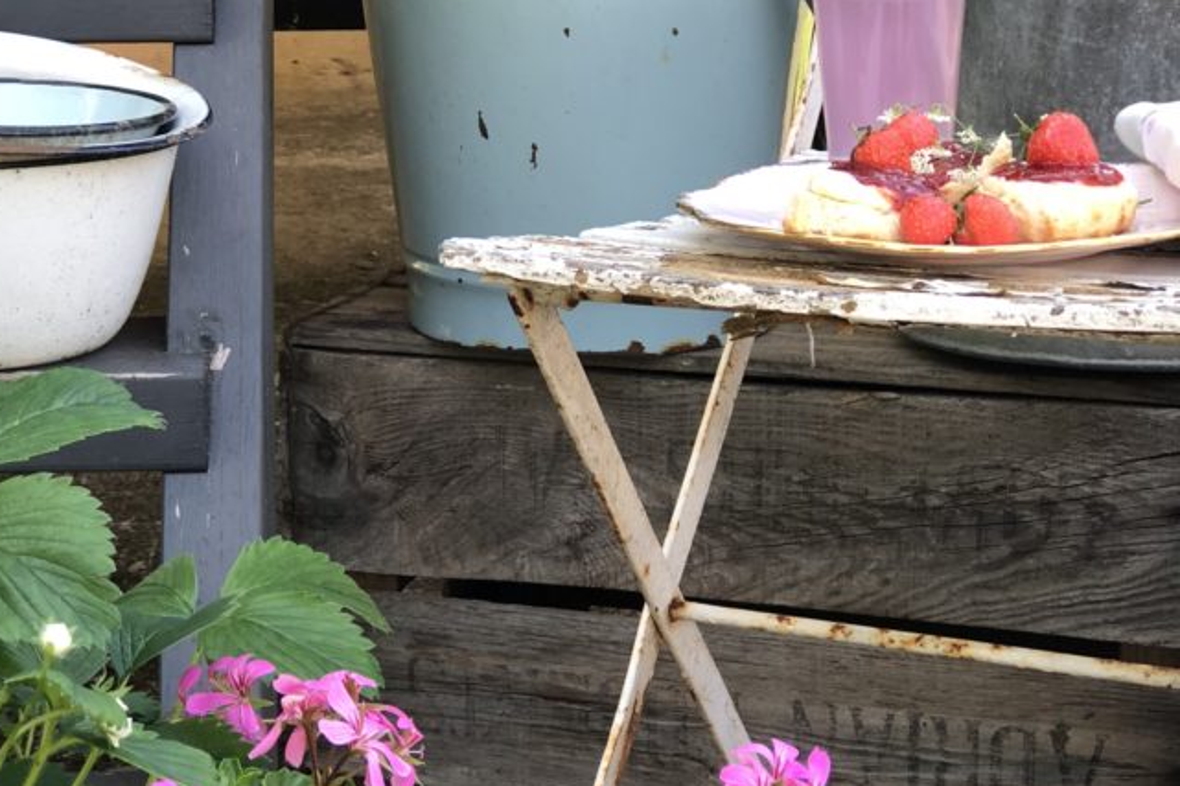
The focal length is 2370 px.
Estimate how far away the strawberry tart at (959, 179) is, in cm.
130.0
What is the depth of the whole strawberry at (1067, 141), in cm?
134.2
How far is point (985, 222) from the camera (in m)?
1.263
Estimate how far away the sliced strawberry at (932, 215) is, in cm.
127.1
